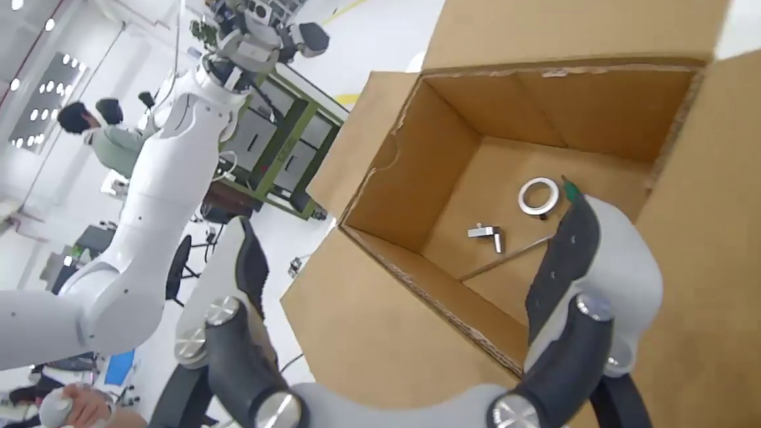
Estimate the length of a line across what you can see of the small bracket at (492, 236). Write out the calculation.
Physical size ≈ 4.4 cm
Edge pixels: (475, 227), (504, 243)
Size in pixels = √((504 − 475)² + (243 − 227)²) = 33 px
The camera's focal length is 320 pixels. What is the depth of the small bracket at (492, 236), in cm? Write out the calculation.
Distance from the camera = focal length × physical size ÷ size in pixels = 320 × 4.4 ÷ 33 = 42.7 cm
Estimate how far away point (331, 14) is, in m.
4.107
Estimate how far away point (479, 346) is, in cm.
22.5
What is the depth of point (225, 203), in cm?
271.5
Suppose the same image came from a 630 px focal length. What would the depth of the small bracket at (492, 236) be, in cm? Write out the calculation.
Distance from the camera = focal length × physical size ÷ size in pixels = 630 × 4.4 ÷ 33 = 84.0 cm
